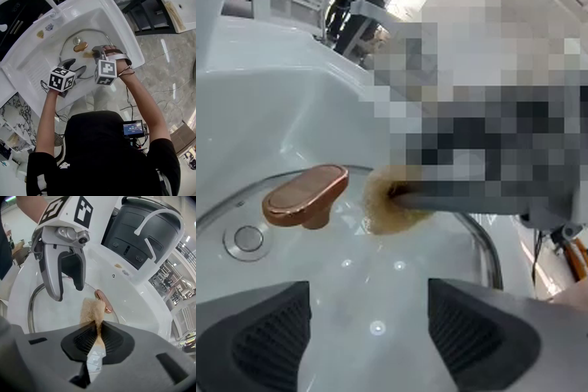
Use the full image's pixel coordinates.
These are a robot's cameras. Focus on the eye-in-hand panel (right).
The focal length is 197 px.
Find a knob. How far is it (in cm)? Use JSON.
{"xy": [306, 194], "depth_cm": 12.6}
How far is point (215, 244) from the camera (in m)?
0.200
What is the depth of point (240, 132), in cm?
22.0
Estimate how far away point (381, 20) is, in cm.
130.2
